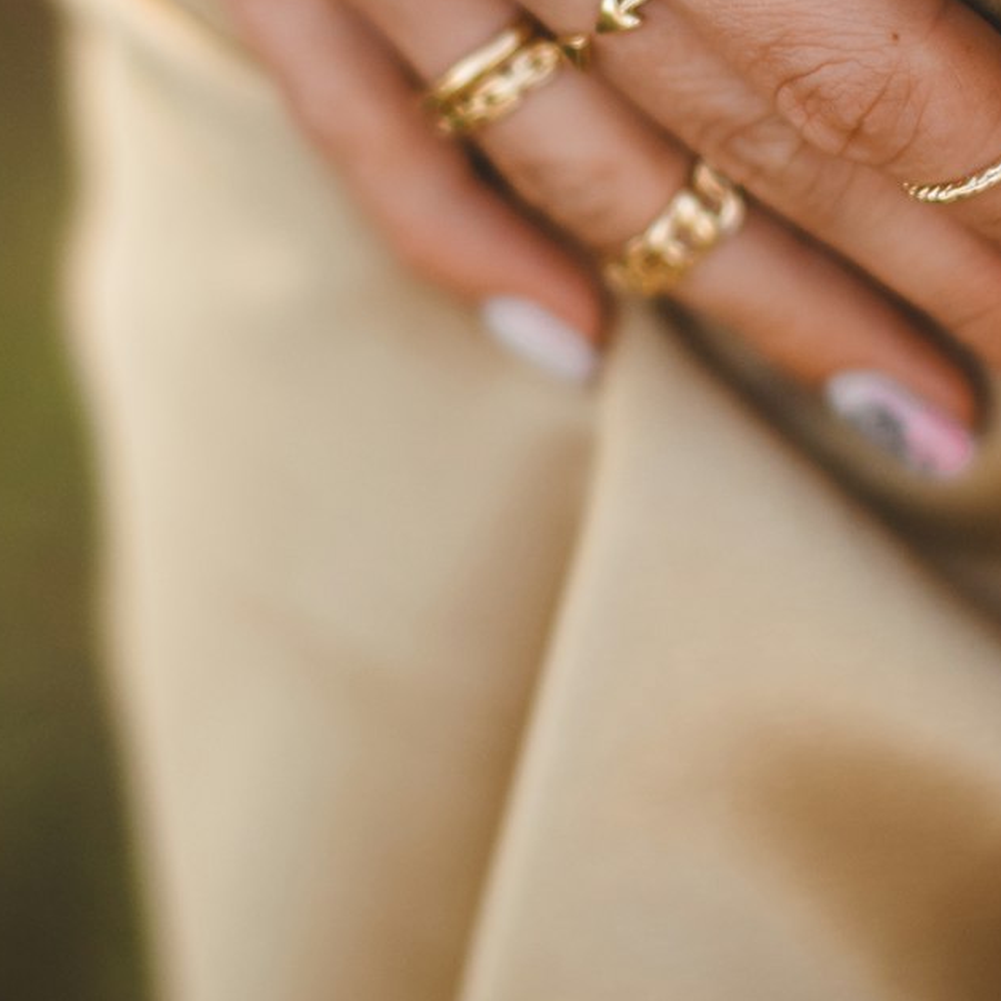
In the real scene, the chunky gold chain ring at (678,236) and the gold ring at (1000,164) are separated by 1.9 inches, point to point.
